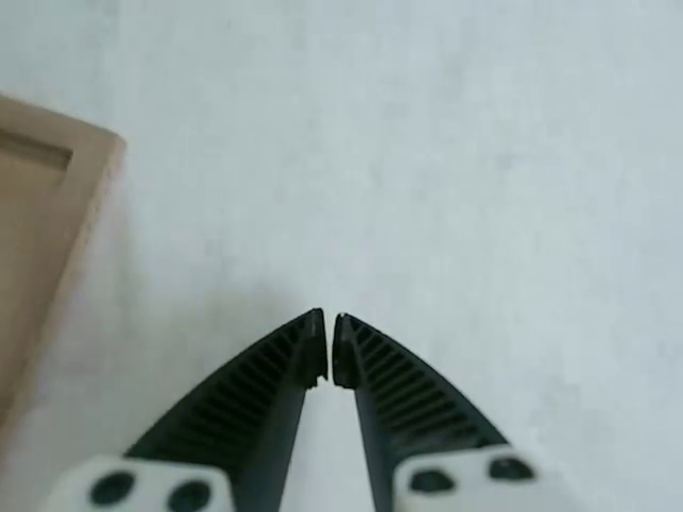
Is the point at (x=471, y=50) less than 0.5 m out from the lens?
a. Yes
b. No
a. Yes
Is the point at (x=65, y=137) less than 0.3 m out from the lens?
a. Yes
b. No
a. Yes
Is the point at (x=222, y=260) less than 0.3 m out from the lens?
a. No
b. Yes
b. Yes
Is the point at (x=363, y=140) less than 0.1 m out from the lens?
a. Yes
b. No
b. No
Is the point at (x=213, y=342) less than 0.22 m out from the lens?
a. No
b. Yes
b. Yes
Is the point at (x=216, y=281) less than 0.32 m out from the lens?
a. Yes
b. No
a. Yes
